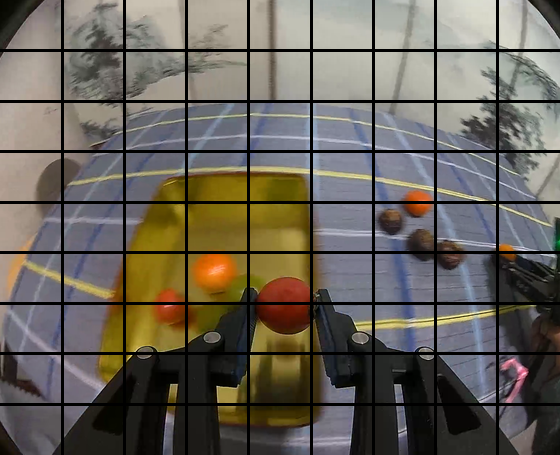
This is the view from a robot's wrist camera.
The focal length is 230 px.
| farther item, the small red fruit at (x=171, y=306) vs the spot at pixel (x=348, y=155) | The spot at pixel (x=348, y=155) |
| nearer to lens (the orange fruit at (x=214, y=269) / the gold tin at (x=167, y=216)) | The orange fruit |
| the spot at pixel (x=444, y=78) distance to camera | 55 cm |
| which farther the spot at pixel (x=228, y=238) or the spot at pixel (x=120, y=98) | The spot at pixel (x=120, y=98) |
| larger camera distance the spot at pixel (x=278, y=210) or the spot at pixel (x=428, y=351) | The spot at pixel (x=278, y=210) |
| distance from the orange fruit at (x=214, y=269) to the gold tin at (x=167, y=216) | 12 cm |
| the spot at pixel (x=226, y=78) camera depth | 82 cm |
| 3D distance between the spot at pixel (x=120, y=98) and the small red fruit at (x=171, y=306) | 142 cm |
